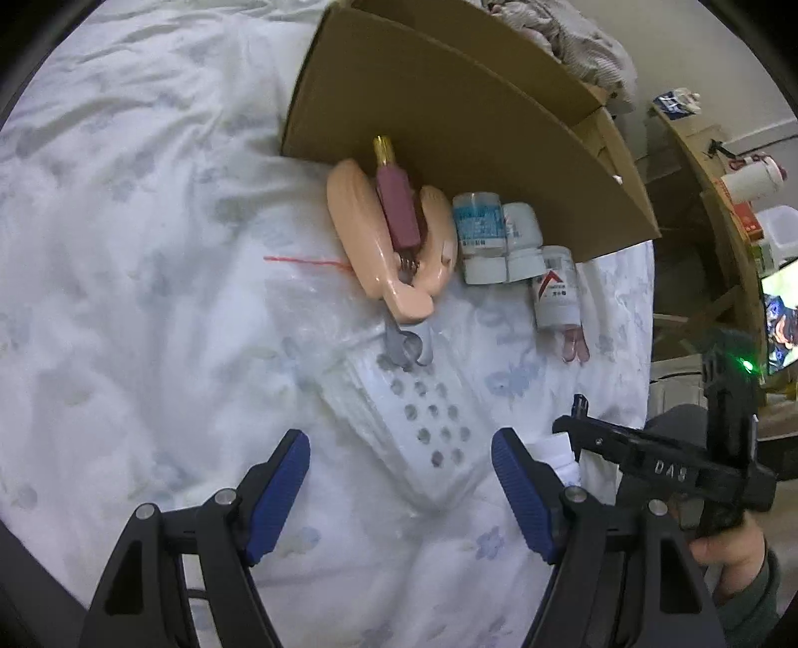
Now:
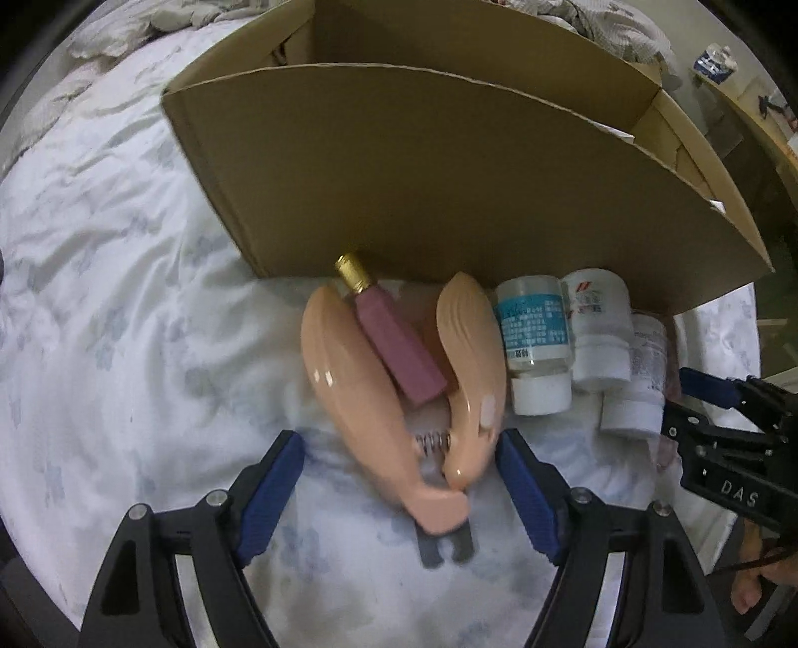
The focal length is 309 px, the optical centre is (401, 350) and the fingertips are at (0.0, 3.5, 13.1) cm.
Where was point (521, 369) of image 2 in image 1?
[469, 253]
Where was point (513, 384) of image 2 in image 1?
[465, 259]
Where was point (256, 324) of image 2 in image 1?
[283, 180]
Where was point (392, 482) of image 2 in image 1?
[377, 280]
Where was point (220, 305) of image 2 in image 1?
[254, 163]
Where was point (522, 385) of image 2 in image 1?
[471, 263]
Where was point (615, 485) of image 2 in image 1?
[532, 357]
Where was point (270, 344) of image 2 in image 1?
[293, 194]
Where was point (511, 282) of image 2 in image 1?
[467, 195]
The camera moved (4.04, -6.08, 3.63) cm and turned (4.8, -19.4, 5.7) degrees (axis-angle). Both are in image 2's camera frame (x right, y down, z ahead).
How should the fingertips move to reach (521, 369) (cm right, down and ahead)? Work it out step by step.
Same point in image 1: (469, 253)
Lens distortion: too large to triangulate
Depth ~ 11.2 cm
Right of the camera ~ 4.6 cm
Down from the camera ~ 0.7 cm
Offset = (right, down, depth) - fingertips = (4.6, 0.7, 11.2) - (0.0, 3.5, 13.1) = (4.6, -2.8, -1.9) cm
Between the fingers? no
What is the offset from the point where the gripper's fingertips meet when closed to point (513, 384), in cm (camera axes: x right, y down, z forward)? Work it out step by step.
Same point in image 1: (465, 259)
Lens distortion: too large to triangulate
Depth ~ 11.5 cm
Right of the camera ~ 4.4 cm
Down from the camera ~ 1.3 cm
Offset = (right, down, depth) - fingertips = (4.4, 1.3, 11.5) - (0.0, 3.5, 13.1) = (4.4, -2.2, -1.6) cm
Between the fingers? no
